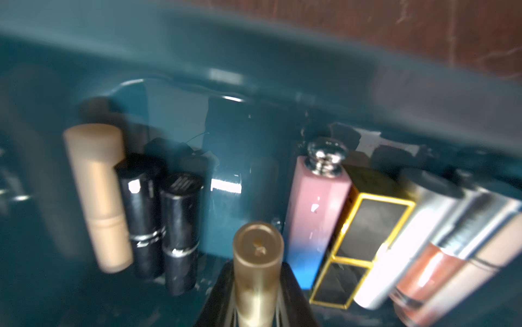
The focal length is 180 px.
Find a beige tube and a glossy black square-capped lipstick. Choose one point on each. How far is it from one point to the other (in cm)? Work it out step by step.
Beige tube: pixel (93, 141), depth ≈ 8.1 cm
Glossy black square-capped lipstick: pixel (140, 172), depth ≈ 8.6 cm
Offset across the image ≈ 2.2 cm
Depth offset = 8.6 - 8.1 = 0.5 cm
Distance = √(offset across the image² + depth offset²) = √(2.2² + 0.5²) = 2.3 cm
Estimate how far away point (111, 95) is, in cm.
8.5
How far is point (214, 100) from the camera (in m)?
0.082
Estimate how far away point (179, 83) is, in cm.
8.0
